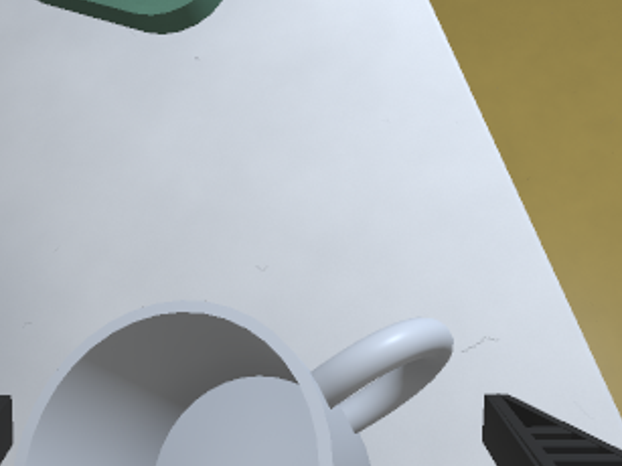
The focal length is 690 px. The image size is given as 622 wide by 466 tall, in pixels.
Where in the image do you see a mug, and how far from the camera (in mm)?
(217, 402), 240 mm

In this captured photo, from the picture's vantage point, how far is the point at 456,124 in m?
0.268

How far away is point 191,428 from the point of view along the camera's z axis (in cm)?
23.8

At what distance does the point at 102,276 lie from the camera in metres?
0.271

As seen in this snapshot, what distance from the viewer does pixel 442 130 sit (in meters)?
0.268

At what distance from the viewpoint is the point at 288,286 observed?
0.255m

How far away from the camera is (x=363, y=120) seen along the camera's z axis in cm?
27.6
